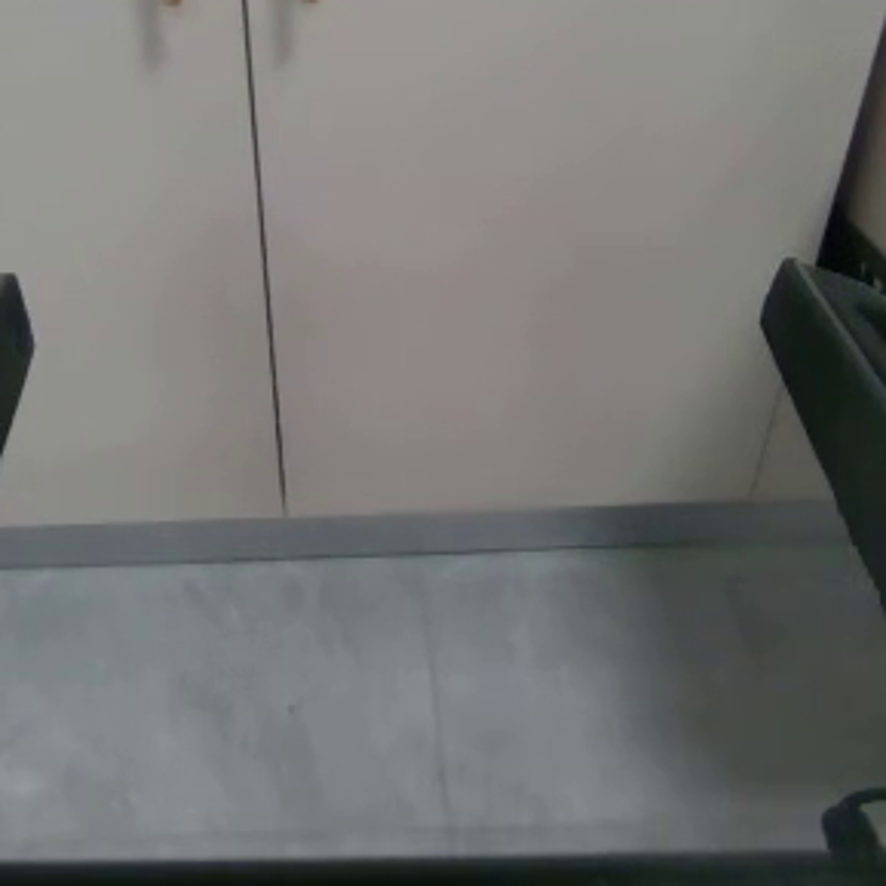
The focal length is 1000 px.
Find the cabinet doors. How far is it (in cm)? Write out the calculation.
Position in the image: (580, 148)
Opposite edges: (262, 148), (841, 148)
Apparent span = 841 - 262 = 579 px
Actual span ≈ 40.6 cm
Depth = focal length · actual span / apparent span = 1000 · 40.6 / 579 = 70.1 cm
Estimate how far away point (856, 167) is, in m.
0.726
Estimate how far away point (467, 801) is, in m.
0.836
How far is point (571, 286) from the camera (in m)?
0.763
